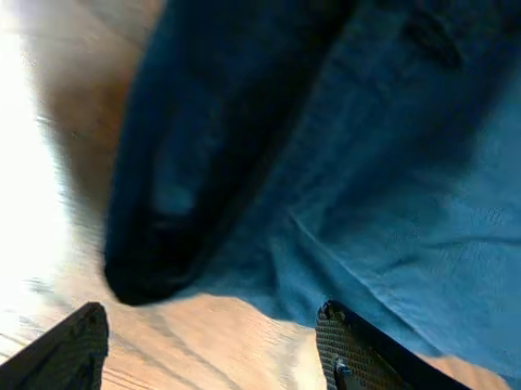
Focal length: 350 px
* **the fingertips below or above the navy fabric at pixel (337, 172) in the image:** below
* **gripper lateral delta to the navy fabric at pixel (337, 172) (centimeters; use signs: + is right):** 3.9
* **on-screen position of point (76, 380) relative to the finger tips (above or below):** below
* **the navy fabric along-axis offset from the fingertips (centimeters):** 3.1
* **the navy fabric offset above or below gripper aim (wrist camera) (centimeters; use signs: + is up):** 3.0
